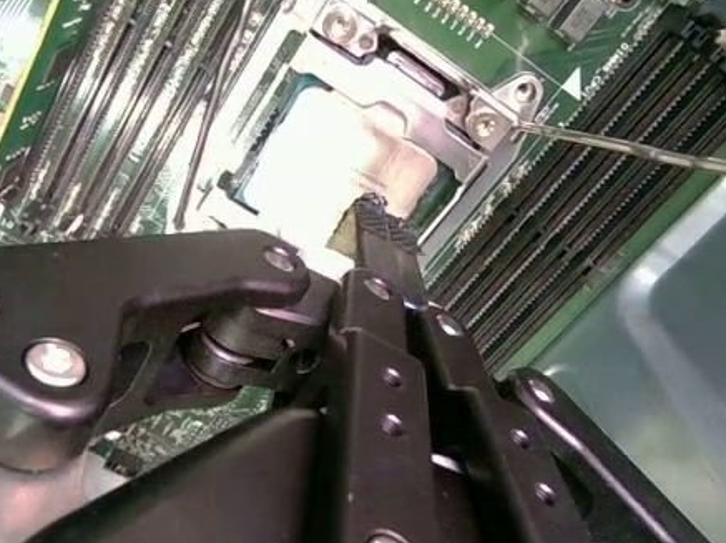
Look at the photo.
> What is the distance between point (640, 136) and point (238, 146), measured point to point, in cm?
Estimated: 11.0 cm.
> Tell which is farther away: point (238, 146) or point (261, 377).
Point (238, 146) is the farther one.
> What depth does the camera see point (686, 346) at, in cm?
About 17.9 cm.
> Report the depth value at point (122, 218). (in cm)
I'd estimate 19.1 cm.
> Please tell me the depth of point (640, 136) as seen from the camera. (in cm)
About 18.5 cm.
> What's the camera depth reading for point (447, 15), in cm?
The camera is 17.0 cm from point (447, 15).
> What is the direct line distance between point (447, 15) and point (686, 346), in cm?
approx 10.6 cm
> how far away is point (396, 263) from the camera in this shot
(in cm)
Estimated at 14.3 cm.
